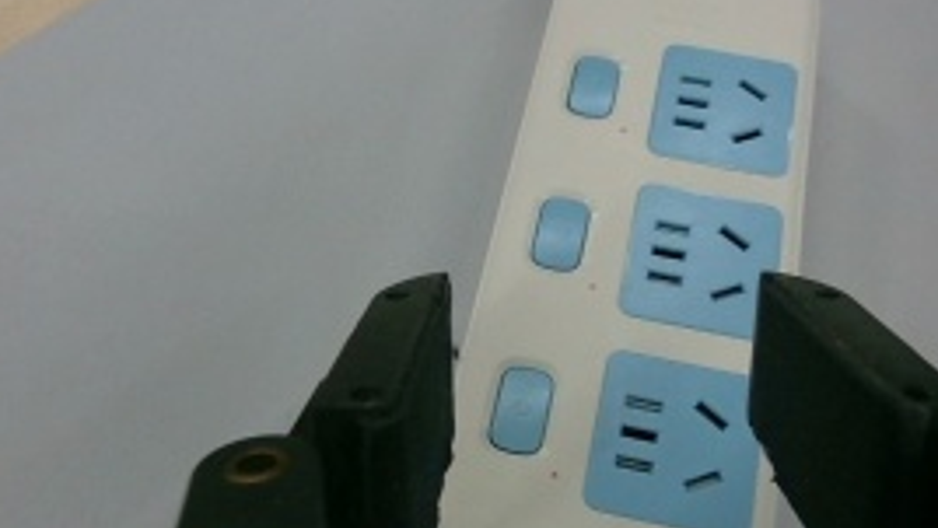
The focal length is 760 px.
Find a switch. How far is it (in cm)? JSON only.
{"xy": [519, 407], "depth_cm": 16.2}
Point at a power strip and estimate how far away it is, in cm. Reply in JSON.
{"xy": [656, 277], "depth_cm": 17.2}
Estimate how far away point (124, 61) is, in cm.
23.2
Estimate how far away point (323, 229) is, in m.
0.212
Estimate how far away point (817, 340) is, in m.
0.086
